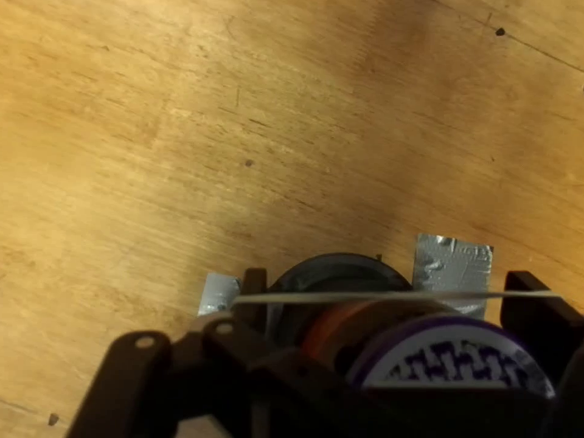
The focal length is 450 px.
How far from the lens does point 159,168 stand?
0.244 m

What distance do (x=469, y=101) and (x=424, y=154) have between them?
0.147 feet

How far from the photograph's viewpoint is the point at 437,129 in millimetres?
267

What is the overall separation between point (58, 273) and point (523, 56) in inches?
11.80

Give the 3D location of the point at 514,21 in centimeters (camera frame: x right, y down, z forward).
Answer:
(14.0, -12.4, 27.8)

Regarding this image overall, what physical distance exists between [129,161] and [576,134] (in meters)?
0.270

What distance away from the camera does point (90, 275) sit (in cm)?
23.7

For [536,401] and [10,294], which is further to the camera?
[10,294]

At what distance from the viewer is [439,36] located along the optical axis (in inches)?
10.67

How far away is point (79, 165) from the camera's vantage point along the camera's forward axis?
23.9 centimetres

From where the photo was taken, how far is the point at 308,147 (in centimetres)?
25.6

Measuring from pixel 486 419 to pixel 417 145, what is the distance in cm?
20.2

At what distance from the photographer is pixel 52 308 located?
23.4 cm

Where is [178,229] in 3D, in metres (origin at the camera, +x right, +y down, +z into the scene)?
(-0.061, 0.006, 0.243)

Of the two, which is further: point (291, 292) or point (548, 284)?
point (548, 284)

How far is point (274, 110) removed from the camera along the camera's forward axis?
0.835 feet

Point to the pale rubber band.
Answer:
(337, 297)
